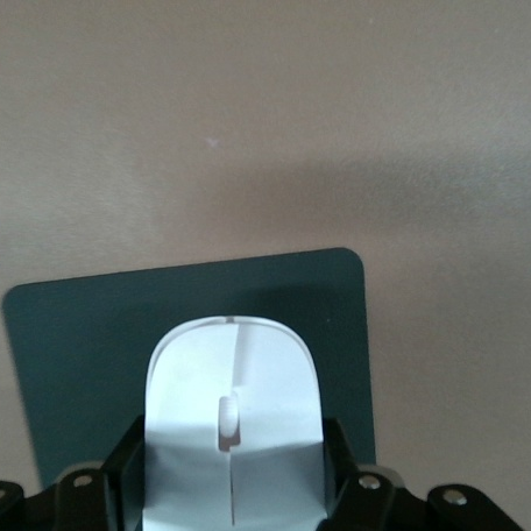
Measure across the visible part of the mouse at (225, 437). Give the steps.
Physical span: about 5.3 cm
Edges: (146, 437), (321, 437)
Apparent span = 321 - 146 = 175 px
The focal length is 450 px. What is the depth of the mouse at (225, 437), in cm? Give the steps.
Depth = focal length * physical span / apparent span = 450 * 5.3 / 175 = 13.6 cm
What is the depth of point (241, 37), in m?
0.19
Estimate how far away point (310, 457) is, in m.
0.14
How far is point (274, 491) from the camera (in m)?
0.13
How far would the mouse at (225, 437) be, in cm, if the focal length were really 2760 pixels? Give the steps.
Depth = focal length * physical span / apparent span = 2760 * 5.3 / 175 = 83.6 cm
